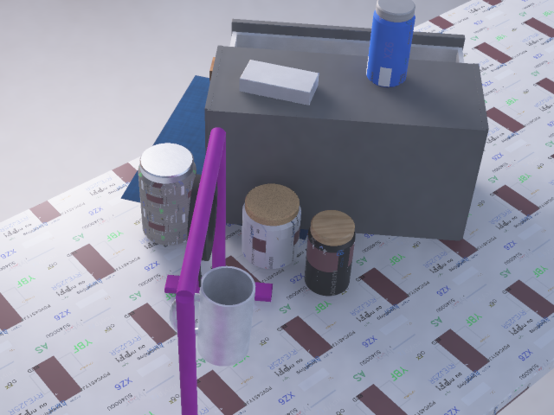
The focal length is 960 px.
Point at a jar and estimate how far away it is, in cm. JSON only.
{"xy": [165, 192], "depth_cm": 142.5}
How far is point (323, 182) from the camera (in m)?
1.48
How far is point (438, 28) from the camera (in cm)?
200.8
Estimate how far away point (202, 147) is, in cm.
169.1
